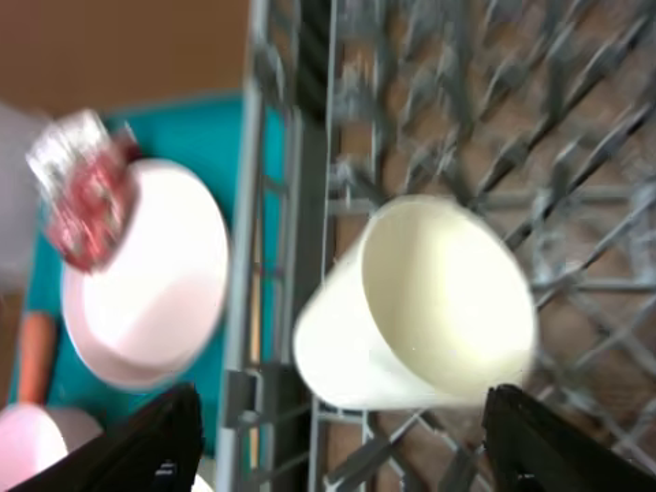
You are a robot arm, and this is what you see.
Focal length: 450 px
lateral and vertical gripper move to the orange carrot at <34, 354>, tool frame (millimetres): left 285, then down 189
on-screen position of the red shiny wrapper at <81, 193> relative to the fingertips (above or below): above
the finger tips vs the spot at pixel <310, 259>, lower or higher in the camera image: lower
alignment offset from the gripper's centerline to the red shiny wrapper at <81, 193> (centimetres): left 22.1, then down 4.3
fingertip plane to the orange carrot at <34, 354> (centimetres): 25.1
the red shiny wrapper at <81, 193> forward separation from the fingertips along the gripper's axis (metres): 0.280
